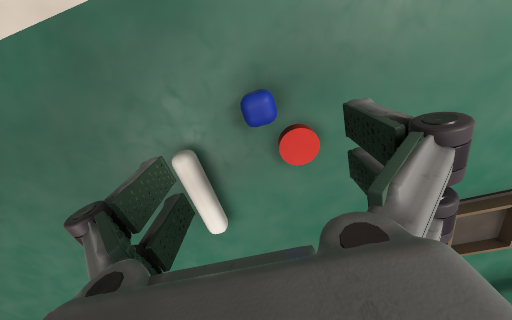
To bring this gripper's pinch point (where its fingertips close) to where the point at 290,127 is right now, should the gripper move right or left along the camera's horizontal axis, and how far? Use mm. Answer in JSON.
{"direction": "right", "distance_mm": 38}

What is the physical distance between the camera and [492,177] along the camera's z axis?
258mm

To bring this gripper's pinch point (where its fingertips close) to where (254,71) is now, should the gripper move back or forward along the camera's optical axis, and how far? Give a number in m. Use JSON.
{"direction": "forward", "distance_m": 0.075}

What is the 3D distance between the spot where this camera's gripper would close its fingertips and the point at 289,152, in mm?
107

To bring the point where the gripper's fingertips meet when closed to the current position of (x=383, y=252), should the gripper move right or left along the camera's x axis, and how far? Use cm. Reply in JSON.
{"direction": "right", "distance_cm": 1.9}

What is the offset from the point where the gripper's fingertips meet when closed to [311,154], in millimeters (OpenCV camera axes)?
(63, -10, 100)

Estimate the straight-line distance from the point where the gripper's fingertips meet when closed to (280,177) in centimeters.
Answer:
13.9

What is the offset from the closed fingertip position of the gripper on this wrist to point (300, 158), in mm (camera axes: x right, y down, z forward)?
(51, -6, 102)

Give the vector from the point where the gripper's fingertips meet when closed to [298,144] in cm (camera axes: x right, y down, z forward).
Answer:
(4.7, -2.2, 9.4)

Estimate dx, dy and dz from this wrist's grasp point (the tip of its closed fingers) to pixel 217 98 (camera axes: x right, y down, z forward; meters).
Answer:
(-0.044, -0.072, 0.088)

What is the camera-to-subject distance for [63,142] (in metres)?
0.244

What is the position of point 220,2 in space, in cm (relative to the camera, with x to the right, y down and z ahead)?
(-3.2, -14.3, 17.9)

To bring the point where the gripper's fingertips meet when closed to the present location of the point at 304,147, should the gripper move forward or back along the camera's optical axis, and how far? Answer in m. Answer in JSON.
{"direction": "forward", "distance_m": 0.096}

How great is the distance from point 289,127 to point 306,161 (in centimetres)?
4.5

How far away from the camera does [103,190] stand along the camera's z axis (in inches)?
10.90

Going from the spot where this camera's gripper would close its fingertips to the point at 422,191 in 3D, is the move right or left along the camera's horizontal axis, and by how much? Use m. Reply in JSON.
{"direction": "right", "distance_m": 0.039}

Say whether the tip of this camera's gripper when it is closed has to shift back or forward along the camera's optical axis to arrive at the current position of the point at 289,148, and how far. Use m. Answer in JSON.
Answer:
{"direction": "forward", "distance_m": 0.097}

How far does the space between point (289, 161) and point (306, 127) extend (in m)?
0.044

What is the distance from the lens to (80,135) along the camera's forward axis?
0.240m

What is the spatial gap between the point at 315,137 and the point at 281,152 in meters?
0.041
